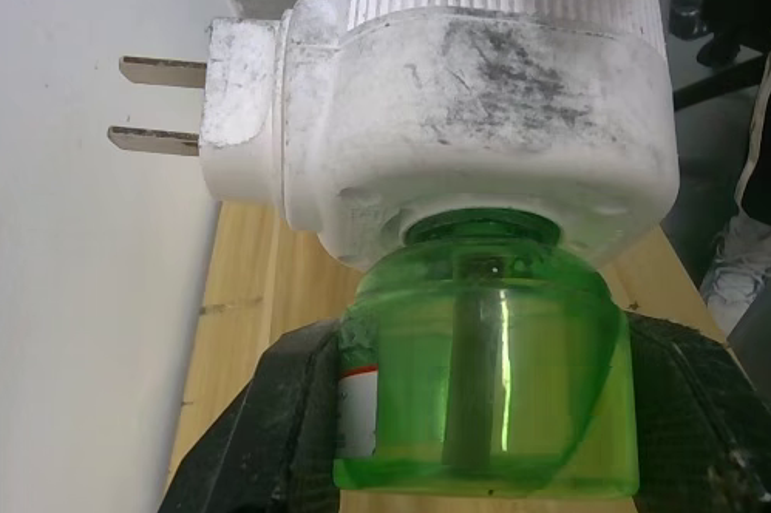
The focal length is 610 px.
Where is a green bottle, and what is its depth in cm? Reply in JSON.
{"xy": [484, 342], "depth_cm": 7.3}
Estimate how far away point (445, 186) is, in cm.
7.1
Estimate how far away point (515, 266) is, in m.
0.08
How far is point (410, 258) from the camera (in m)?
0.08
